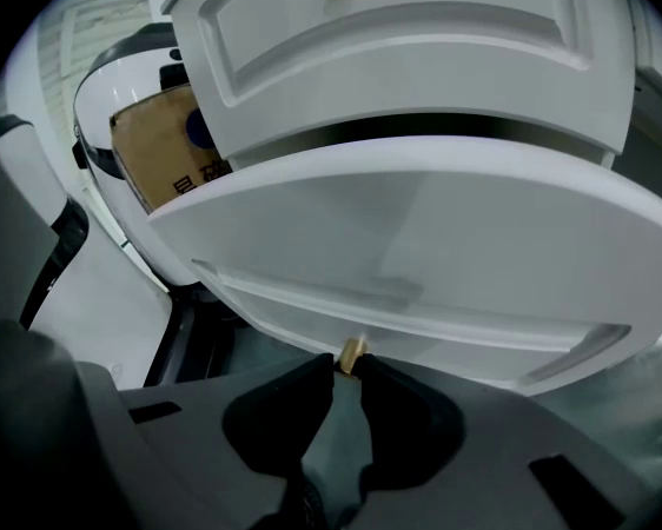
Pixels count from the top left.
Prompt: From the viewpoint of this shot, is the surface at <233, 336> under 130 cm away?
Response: yes

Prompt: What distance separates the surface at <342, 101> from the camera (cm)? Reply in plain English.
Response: The z-distance from the camera to the surface at <342, 101> is 10.1 cm.

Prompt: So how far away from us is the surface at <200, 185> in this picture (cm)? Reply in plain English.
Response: The distance between the lens and the surface at <200, 185> is 25.5 cm.

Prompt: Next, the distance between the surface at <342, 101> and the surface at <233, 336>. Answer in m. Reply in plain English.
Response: Taking depth into account, the surface at <342, 101> and the surface at <233, 336> are 0.838 m apart.

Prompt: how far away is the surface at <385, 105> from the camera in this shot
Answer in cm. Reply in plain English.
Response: Measured from the camera, the surface at <385, 105> is 9.2 cm away.

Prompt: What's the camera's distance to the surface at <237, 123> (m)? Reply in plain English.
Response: Seen from the camera, the surface at <237, 123> lies at a depth of 0.142 m.

